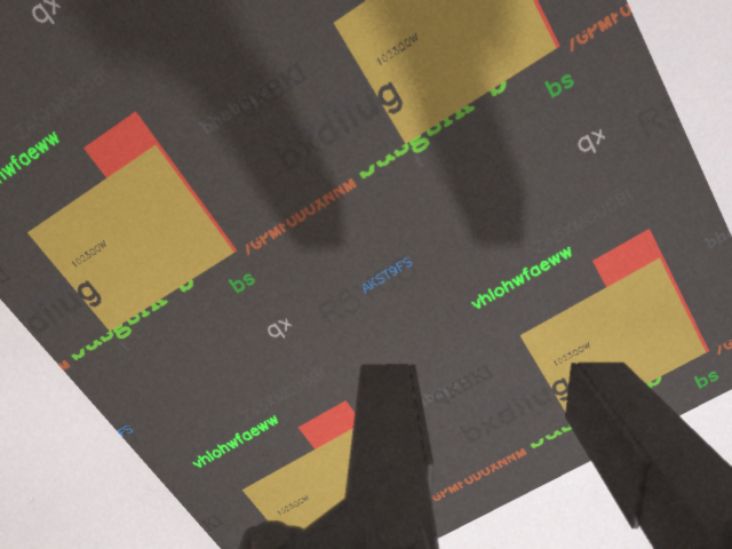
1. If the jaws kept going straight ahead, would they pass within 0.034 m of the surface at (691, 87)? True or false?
False.
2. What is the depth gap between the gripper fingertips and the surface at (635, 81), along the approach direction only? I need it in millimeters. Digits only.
32
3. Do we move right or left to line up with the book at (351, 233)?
left
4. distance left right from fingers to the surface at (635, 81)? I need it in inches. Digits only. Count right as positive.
1.4
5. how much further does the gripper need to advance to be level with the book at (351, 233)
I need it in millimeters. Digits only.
32
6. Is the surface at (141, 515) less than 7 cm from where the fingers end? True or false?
False.
